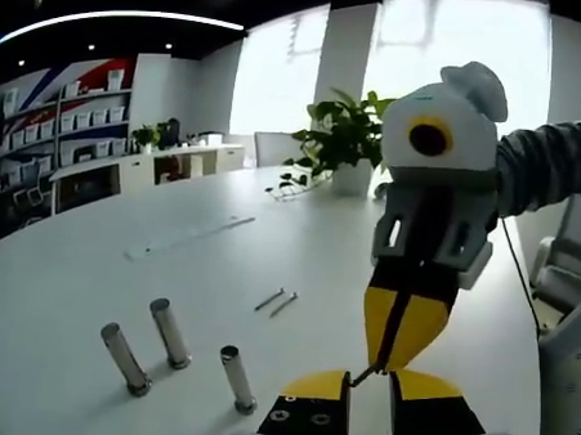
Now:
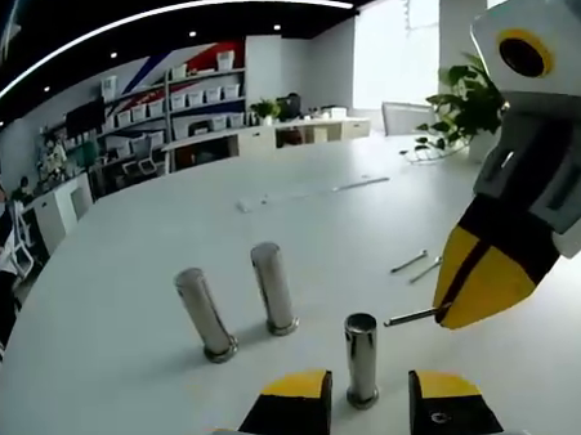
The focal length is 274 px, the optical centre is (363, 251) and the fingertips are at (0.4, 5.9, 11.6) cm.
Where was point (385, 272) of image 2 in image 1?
[252, 309]
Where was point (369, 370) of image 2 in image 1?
[243, 385]
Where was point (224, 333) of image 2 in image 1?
[140, 372]
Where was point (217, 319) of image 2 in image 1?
[133, 361]
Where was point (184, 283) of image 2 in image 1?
[108, 336]
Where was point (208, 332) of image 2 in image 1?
[129, 372]
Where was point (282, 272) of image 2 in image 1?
[174, 320]
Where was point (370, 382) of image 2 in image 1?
[247, 394]
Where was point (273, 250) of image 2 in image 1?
[166, 304]
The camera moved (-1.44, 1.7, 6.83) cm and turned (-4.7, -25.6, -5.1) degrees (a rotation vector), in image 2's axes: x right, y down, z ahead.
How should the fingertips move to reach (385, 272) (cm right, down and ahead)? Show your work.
Same point in image 1: (252, 309)
Lens distortion: small
Corrected for the turn = (252, 309) rotated by (4.7, 25.6, 5.1) degrees = (377, 278)
Parallax in x = 377 - 385 = -8 px, too small to triangulate
Estimated depth: about 25.7 cm
Right of the camera = (x - centre x) * depth / focal length = (385 - 363) * 25.7 / 274 = 2.1 cm
Down from the camera = (y - centre y) * depth / focal length = (272 - 251) * 25.7 / 274 = 2.0 cm
From the fingertips = (right, down, depth) - fingertips = (2.1, 2.0, 25.7) - (0.4, 5.9, 11.6) = (1.7, -3.9, 14.1) cm
Would closing now pinch that exact spot? no
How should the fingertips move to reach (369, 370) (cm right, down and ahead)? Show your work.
Same point in image 1: (243, 385)
Lens distortion: too large to triangulate
Estimated depth: about 12.3 cm
Right of the camera: about 0.3 cm
Down from the camera: about 5.7 cm
From the fingertips = (right, down, depth) - fingertips = (0.3, 5.7, 12.3) - (0.4, 5.9, 11.6) = (-0.1, -0.2, 0.7) cm
Would closing now pinch that exact spot? maybe
